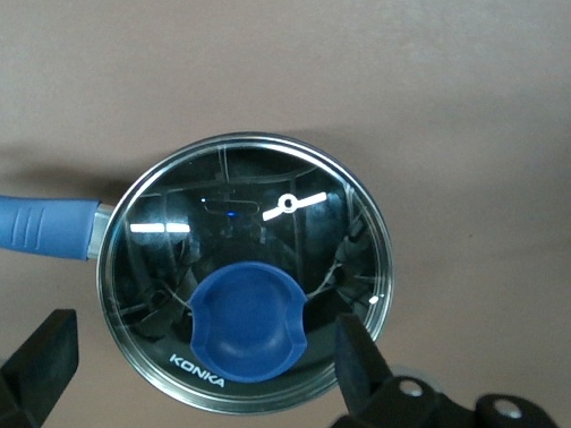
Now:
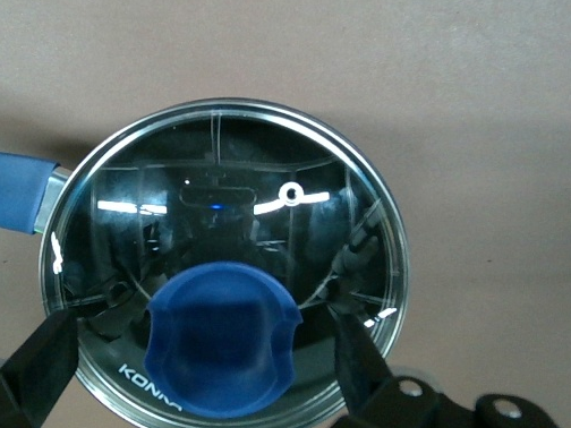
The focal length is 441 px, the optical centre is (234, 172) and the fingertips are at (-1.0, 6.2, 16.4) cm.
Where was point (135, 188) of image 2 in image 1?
[160, 210]
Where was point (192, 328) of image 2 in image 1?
[223, 316]
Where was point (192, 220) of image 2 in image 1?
[212, 233]
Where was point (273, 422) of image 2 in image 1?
[300, 389]
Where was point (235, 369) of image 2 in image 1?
[260, 345]
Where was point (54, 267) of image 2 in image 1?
[109, 285]
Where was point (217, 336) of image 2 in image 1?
[243, 319]
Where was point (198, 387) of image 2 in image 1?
[234, 362]
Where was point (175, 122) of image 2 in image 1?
[189, 158]
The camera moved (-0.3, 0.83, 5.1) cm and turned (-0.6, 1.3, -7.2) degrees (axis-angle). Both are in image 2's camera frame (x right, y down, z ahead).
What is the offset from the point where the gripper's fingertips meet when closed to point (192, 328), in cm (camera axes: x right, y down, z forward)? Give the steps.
In image 1: (223, 316)
Lens distortion: small
With the camera's turn undone = (223, 316) rotated by (0.6, -1.3, 7.2) degrees = (195, 308)
Disparity in y = 308 - 328 = -20 px
Pixels from centre = 308 - 172 = 136 px
Depth = (focal length · move down - pixels from centre · move ahead) / disparity = (441 · 0.83 - 136 · 5.1) / (-20) = (366.03 - 693.6) / (-20) = -327.57 / (-20) = 16.4 cm
Right of the camera = (x - centre x) · depth / focal length = (192 - 234) · 16.4 / 441 = -1.6 cm
Down from the camera = (y - centre y) · depth / focal length = (328 - 172) · 16.4 / 441 = 5.8 cm
Offset = (right, down, depth) - fingertips = (-1.6, 5.8, 16.4) - (-1.0, 6.2, 16.4) = (-0.6, -0.4, 0.0) cm
Between the fingers? yes
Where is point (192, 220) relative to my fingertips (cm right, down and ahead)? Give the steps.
In image 1: (212, 233)
Lens distortion: small
With the camera's turn undone = (212, 233) rotated by (0.6, -1.3, 7.2) degrees = (195, 225)
Disparity in y = 225 - 220 = 5 px, too small to triangulate
Depth by eye ≈ 20.1 cm
Right of the camera = (x - centre x) · depth / focal length = (192 - 234) · 20.1 / 441 = -1.9 cm
Down from the camera = (y - centre y) · depth / focal length = (220 - 172) · 20.1 / 441 = 2.2 cm
Offset = (right, down, depth) - fingertips = (-1.9, 2.2, 20.1) - (-1.0, 6.2, 16.4) = (-0.9, -4.0, 3.7) cm
Between the fingers? no
